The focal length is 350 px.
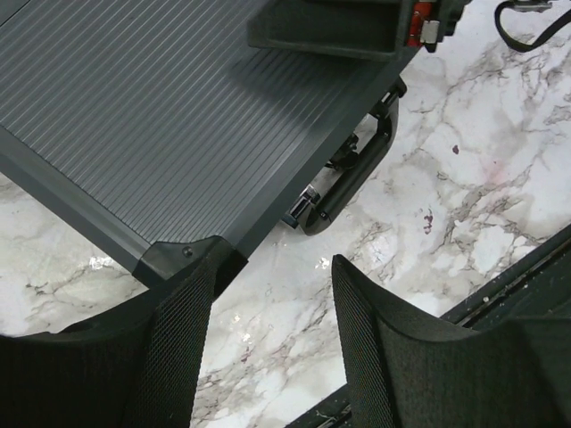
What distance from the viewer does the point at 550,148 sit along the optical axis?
390 mm

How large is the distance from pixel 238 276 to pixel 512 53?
0.382 meters

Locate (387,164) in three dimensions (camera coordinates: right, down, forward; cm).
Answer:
(9.8, -5.3, 34.5)

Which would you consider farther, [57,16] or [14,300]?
[14,300]

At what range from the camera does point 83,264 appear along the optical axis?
283mm

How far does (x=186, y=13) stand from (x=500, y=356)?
0.764 feet

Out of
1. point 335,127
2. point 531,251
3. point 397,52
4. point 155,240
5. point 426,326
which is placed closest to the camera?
point 426,326

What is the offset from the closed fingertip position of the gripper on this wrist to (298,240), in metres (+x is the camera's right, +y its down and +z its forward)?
(0.016, 0.001, 0.174)

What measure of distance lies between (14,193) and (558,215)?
1.753 ft

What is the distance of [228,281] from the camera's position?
200 millimetres

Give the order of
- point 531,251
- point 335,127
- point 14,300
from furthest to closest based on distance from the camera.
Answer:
1. point 531,251
2. point 14,300
3. point 335,127

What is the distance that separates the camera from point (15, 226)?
274mm

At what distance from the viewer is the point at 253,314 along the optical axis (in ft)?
1.025

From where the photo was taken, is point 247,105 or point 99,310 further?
point 99,310

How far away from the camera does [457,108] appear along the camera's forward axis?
365 mm

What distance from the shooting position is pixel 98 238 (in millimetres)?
191

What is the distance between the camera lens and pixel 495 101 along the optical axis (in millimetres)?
375

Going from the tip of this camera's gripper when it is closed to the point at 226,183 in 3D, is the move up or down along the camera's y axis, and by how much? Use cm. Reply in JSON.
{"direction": "up", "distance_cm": 3.9}

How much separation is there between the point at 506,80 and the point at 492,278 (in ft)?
0.711

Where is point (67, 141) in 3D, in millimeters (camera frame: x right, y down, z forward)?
(-121, -42, 190)

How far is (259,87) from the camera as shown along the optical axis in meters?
0.211

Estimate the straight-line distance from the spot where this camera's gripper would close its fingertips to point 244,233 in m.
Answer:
0.056

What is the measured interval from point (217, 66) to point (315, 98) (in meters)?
0.062

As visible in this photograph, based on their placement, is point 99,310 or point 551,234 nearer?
point 99,310

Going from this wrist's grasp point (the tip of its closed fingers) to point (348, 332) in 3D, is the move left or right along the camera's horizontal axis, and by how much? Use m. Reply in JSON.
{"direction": "right", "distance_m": 0.026}

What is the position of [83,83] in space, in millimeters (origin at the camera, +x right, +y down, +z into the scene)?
(-115, -76, 194)

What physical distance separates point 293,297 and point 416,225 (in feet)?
0.471
